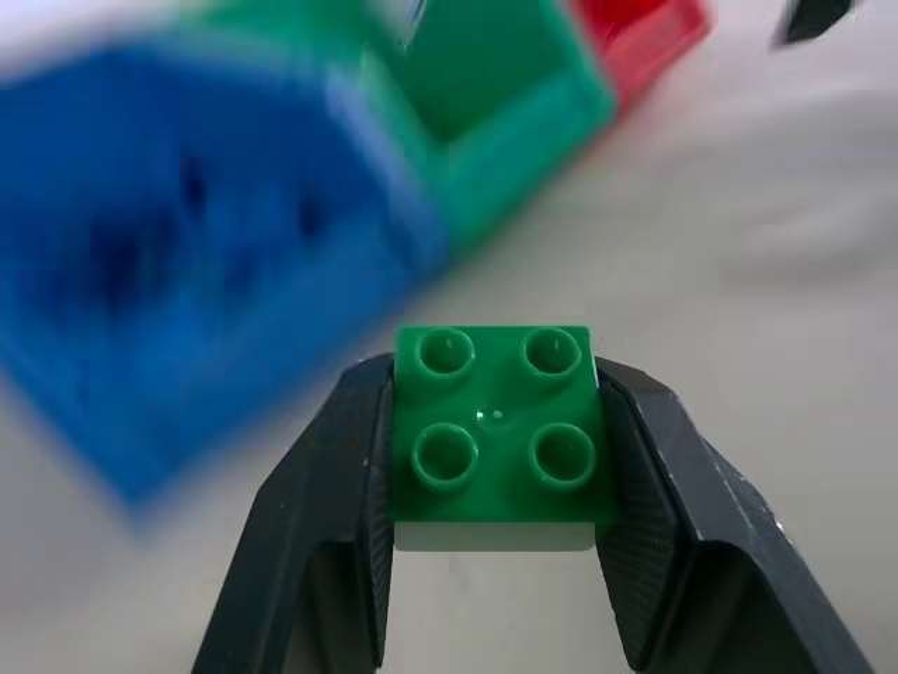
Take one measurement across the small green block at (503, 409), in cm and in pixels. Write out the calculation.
Physical span ≈ 3.4 cm
Edge pixels: (503, 326), (503, 551)
Span in pixels = 551 − 326 = 225 px
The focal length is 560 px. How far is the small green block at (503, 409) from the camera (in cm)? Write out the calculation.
Distance = focal length × physical span ÷ span in pixels = 560 × 3.4 ÷ 225 = 8.5 cm
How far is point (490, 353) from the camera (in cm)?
8.6
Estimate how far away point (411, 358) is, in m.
0.086
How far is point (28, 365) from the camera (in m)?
0.136
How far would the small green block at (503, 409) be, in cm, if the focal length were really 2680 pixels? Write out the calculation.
Distance = focal length × physical span ÷ span in pixels = 2680 × 3.4 ÷ 225 = 40.5 cm
